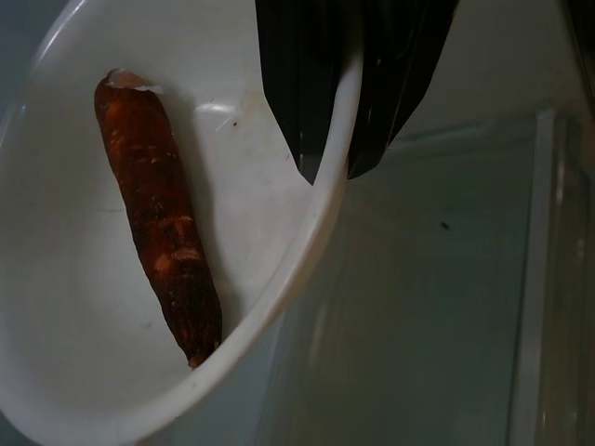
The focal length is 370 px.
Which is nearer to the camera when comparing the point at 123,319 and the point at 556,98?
the point at 123,319

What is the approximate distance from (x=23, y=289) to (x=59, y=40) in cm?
10.9

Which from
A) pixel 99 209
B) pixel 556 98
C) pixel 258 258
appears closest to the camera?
pixel 258 258

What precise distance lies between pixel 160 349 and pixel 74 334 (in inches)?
1.65

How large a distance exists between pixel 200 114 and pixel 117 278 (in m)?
0.075

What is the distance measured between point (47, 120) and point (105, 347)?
0.364 feet

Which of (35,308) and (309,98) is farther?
(35,308)

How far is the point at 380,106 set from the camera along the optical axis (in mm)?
68

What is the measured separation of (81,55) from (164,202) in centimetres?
9.4

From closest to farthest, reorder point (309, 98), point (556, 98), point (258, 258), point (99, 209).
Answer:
1. point (309, 98)
2. point (258, 258)
3. point (99, 209)
4. point (556, 98)

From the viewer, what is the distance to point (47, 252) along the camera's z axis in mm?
161

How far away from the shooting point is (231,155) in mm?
137

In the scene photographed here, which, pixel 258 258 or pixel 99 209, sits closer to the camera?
pixel 258 258

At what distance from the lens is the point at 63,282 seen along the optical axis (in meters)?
0.154

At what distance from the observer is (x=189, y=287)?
0.111 metres

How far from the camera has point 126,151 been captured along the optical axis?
0.132 m

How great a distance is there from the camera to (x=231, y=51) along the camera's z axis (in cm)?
13.7

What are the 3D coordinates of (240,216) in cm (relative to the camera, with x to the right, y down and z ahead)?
(-2.0, -0.5, 12.7)

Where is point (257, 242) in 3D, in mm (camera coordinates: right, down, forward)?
(-13, 4, 119)

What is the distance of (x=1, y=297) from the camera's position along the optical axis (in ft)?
0.478

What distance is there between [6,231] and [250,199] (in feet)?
0.379

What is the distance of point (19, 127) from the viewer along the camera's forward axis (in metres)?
0.167

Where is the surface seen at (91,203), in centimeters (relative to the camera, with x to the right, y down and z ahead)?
(-9.5, -1.2, 16.8)
